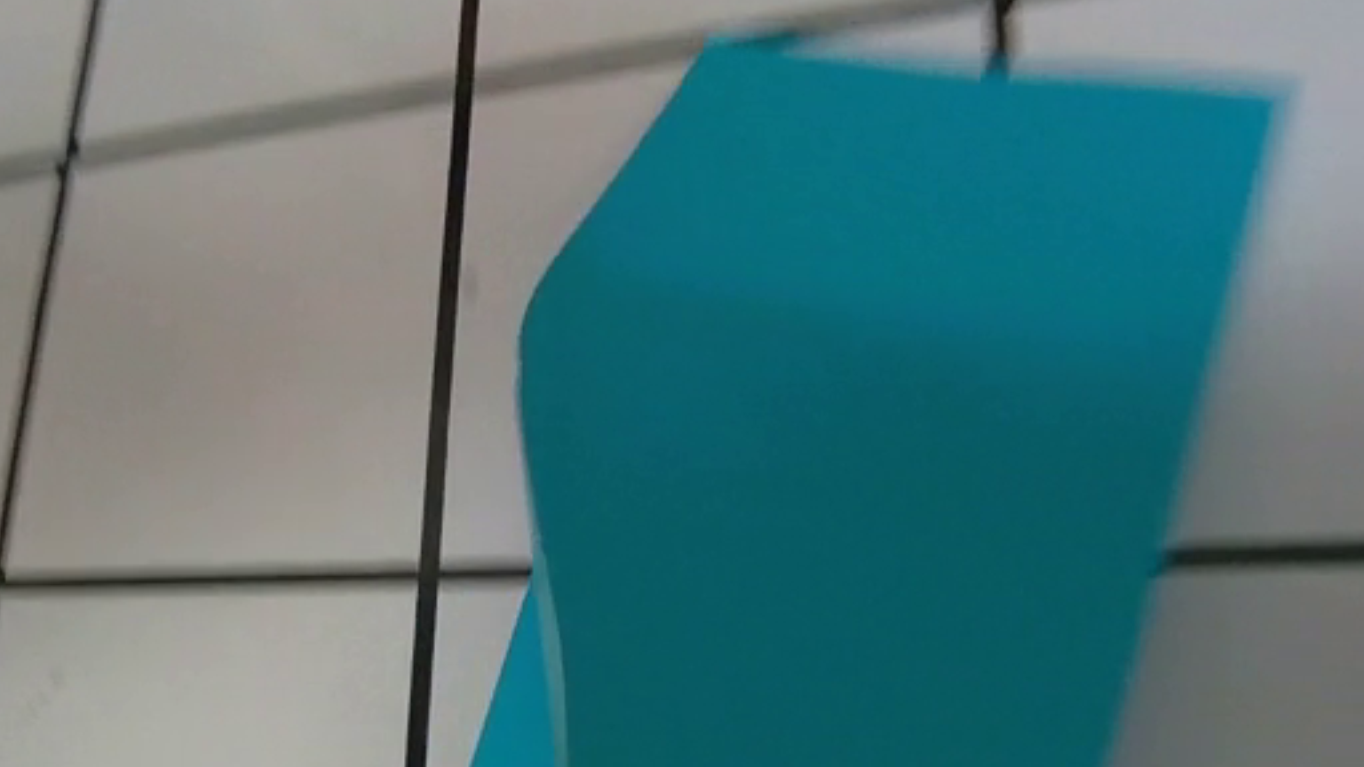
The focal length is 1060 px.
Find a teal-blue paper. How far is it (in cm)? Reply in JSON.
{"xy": [864, 350], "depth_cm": 16.8}
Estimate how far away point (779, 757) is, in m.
0.154
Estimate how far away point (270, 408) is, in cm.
20.7
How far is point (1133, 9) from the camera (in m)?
0.172
